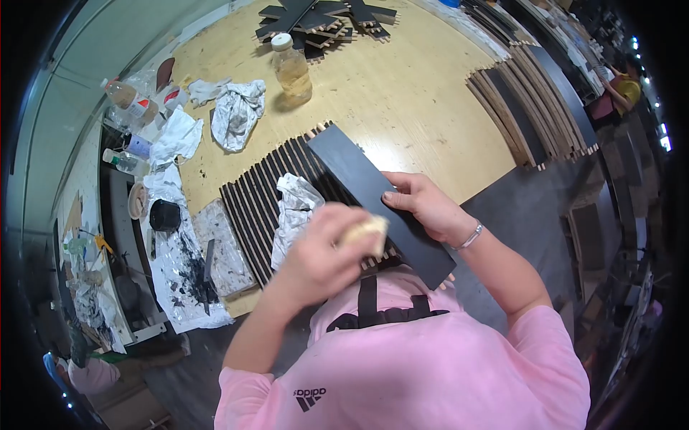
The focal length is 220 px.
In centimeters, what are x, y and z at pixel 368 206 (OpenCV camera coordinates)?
(3.5, -0.4, 30.0)

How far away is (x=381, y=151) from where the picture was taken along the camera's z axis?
1.602 ft

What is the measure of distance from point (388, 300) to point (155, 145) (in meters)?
0.77

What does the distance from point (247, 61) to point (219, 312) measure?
0.75m

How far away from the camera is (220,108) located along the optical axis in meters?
0.47

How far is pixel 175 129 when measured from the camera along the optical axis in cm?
50.5

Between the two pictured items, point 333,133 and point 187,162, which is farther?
point 187,162

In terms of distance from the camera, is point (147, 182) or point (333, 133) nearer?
point (333, 133)

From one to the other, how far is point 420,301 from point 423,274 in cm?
8.0

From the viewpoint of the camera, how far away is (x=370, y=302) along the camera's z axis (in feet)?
1.13

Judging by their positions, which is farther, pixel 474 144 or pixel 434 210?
pixel 474 144

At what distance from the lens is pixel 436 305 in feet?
1.09

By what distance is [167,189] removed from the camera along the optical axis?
1.688ft

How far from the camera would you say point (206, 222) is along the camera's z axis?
418mm

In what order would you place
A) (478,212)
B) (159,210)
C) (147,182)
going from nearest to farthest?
1. (159,210)
2. (147,182)
3. (478,212)

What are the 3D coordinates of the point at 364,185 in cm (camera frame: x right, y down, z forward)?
(3.0, -3.4, 30.6)

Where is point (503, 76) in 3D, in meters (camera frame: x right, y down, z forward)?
(0.445, -0.369, 0.405)

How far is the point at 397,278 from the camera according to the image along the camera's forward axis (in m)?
0.40

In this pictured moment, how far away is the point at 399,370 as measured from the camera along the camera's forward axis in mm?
179

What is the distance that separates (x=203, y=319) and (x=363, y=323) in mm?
467

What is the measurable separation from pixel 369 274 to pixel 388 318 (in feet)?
0.41

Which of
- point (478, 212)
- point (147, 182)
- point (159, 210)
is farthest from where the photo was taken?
point (478, 212)

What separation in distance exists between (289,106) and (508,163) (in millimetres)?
608
